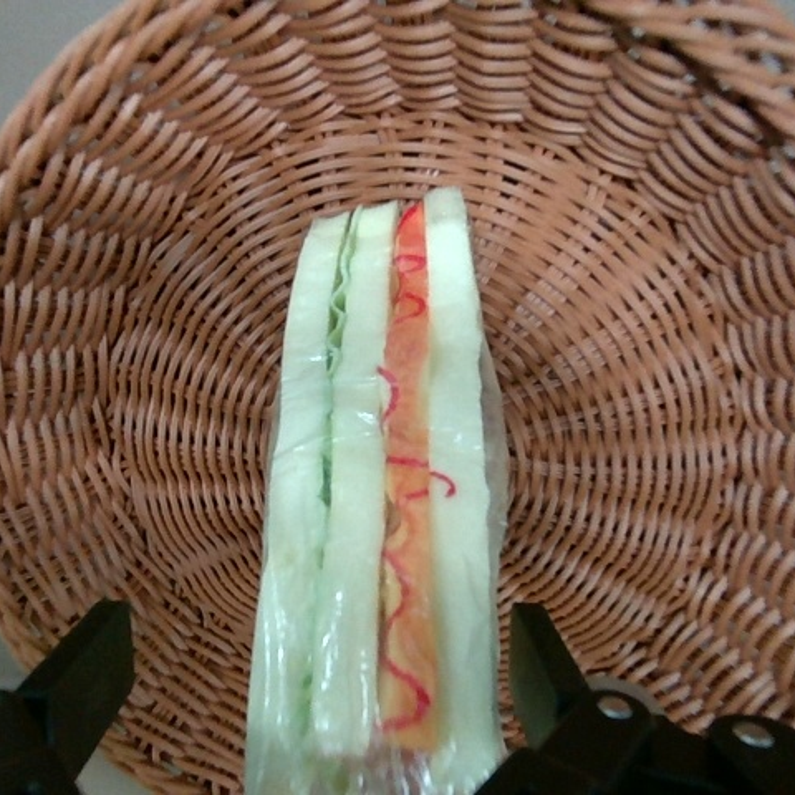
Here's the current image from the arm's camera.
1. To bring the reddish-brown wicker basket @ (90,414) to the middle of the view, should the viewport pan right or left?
left
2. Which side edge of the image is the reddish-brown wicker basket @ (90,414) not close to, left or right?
right
